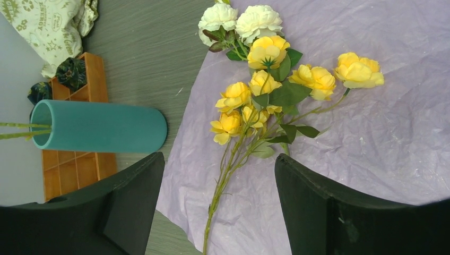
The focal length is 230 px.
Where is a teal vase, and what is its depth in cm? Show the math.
Position in the image: (94, 127)
Endpoints: (97, 151), (99, 102)
Size in pixels = sqrt((99 - 97)^2 + (151 - 102)^2) = 49 px
Real size: about 8.2 cm
Distance from the camera = focal length * real size / size in pixels = 230 * 8.2 / 49 = 38.5 cm
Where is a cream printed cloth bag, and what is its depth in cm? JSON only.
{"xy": [52, 22], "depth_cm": 60.3}
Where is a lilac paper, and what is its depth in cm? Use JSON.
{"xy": [381, 151], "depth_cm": 29.0}
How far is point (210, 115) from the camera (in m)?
0.44
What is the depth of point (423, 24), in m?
0.29
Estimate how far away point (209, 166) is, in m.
0.43
